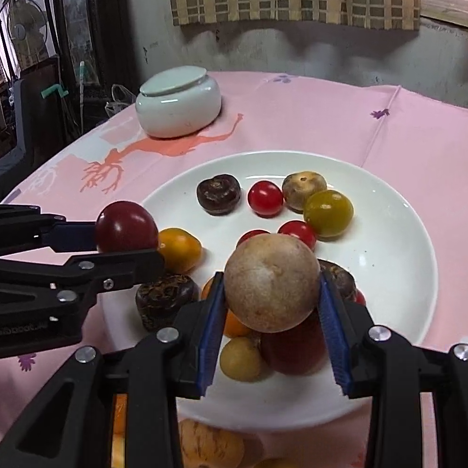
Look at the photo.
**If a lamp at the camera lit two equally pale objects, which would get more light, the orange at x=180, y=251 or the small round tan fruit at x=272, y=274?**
the small round tan fruit

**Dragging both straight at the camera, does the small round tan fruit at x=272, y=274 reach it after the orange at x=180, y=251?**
no

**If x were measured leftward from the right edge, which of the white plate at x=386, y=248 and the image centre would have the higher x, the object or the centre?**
the centre

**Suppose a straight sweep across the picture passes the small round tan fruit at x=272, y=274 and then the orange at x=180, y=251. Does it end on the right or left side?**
left

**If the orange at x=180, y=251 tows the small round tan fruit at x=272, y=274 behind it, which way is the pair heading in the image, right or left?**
left

